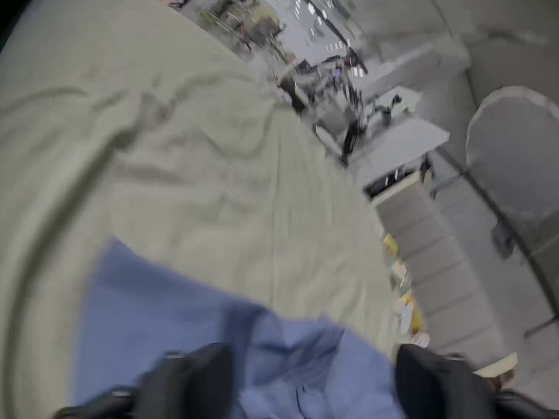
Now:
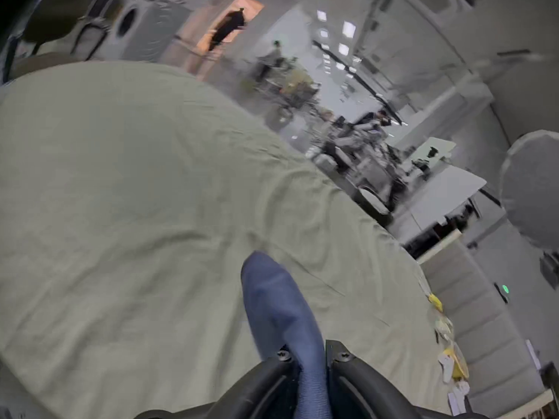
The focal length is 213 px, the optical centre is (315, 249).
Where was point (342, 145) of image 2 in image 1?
[301, 83]
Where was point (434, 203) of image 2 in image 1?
[392, 151]
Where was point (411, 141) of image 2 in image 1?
[375, 89]
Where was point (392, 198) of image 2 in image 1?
[348, 141]
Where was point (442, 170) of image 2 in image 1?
[405, 122]
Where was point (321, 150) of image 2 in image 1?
[278, 86]
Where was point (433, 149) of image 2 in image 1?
[398, 97]
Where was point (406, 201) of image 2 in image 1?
[363, 146]
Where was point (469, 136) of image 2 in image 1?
[436, 95]
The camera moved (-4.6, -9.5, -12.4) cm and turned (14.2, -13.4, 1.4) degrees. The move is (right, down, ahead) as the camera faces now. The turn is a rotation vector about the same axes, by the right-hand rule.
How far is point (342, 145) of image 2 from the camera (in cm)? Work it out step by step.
In image 1: (301, 83)
Lens distortion: too large to triangulate
Estimated depth ≈ 386.4 cm
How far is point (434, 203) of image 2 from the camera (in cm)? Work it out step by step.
In image 1: (392, 151)
Lens distortion: too large to triangulate
Estimated depth ≈ 300.3 cm
